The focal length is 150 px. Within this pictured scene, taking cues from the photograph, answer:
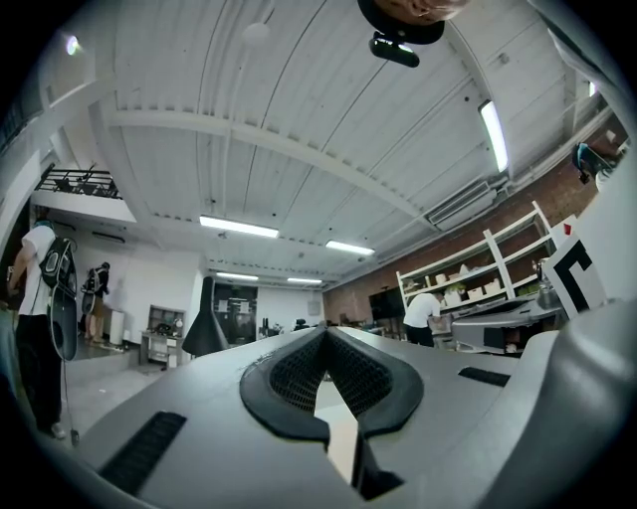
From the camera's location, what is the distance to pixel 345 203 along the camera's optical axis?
2.43 m

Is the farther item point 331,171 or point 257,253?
point 257,253

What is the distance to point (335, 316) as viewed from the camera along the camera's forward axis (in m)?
4.89

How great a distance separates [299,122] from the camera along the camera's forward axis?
126.4 centimetres

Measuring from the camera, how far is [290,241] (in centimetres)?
334.4

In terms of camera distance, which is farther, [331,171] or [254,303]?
[254,303]

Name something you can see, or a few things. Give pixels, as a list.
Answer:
- marker (576, 277)

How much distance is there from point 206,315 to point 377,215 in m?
2.92

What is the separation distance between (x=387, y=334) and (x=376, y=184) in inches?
140.88

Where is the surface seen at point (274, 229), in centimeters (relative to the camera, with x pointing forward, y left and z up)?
(226.4, 75.1, 38.2)

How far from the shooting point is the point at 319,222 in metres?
2.85

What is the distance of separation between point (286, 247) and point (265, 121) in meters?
2.67

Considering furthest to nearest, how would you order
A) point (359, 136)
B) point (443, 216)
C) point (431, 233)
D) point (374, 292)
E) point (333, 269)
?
point (333, 269), point (374, 292), point (431, 233), point (443, 216), point (359, 136)

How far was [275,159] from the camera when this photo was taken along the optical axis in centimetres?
162.5

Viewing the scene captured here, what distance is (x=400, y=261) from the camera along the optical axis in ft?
12.78

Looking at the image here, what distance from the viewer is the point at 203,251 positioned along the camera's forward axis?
338.2 centimetres

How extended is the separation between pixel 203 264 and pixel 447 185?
5937 millimetres

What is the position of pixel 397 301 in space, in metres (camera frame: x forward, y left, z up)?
(3.401, -1.854, -1.193)
